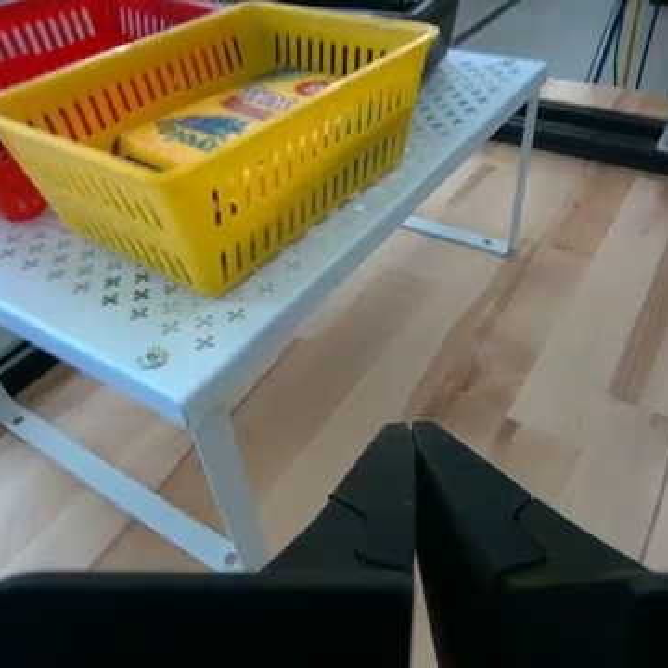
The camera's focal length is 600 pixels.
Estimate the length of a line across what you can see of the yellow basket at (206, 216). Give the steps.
True size ≈ 15.9 cm
Edge pixels: (56, 213), (420, 76)
Size in pixels = √((420 − 56)² + (213 − 76)²) = 389 px
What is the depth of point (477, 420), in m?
0.343
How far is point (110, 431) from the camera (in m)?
0.352
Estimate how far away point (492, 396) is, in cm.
35.5
